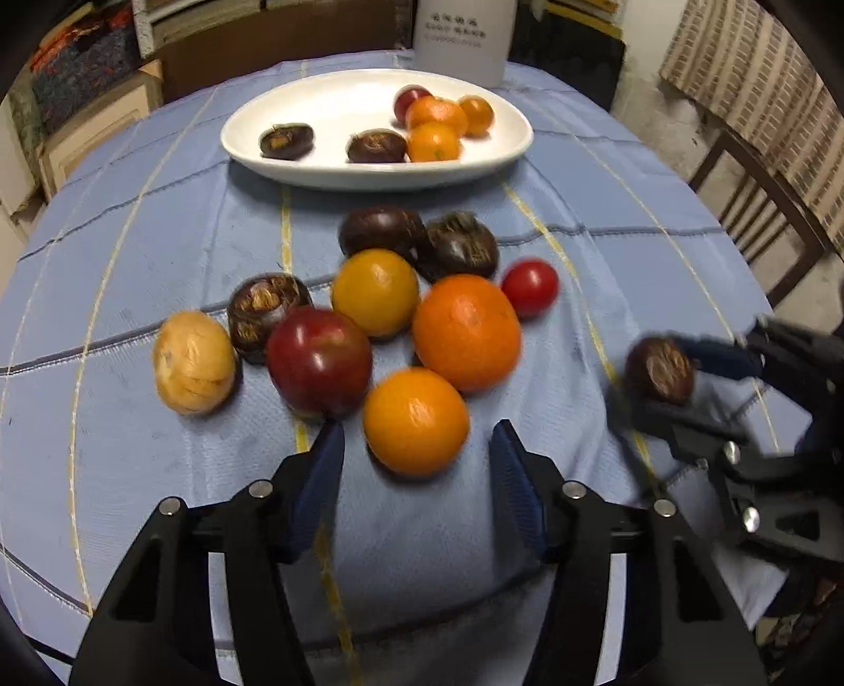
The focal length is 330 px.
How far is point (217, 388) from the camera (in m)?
0.108
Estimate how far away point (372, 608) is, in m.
0.091
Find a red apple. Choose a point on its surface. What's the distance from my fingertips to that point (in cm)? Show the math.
Where the fingertips would meet: pixel (417, 431), depth: about 13.1 cm
Red apple: pixel (317, 351), depth: about 10.4 cm
Ahead = object depth - fingertip depth = 10.4 - 13.1 = -2.7 cm
Right of the fingertips: about -3.3 cm
Down from the fingertips: about -3.3 cm
Straight-line distance = sqrt(ahead^2 + right^2 + down^2) = sqrt((-2.7)^2 + (-3.3)^2 + (-3.3)^2) = 5.4 cm
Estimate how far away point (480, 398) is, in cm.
13.6
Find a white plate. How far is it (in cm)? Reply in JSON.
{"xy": [341, 103], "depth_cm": 26.0}
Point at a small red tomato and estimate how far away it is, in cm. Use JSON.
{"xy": [531, 282], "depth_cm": 14.1}
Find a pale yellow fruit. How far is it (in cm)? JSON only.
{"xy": [194, 363], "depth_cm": 10.1}
